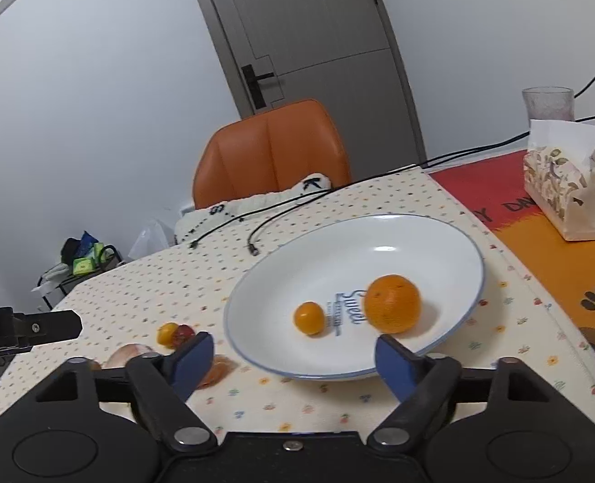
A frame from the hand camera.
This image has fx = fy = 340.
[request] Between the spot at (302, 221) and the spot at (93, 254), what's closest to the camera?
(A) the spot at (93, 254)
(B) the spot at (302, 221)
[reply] B
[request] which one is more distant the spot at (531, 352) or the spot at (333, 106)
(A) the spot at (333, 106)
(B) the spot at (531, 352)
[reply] A
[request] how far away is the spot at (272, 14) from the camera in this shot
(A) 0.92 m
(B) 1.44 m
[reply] B
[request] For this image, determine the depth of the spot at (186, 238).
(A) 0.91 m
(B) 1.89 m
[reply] A
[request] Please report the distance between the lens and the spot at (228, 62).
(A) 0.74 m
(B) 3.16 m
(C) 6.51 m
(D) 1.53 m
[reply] D
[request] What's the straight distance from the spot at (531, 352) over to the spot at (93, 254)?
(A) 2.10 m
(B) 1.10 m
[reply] A
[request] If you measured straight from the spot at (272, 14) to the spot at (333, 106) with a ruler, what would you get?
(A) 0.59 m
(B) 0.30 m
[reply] A
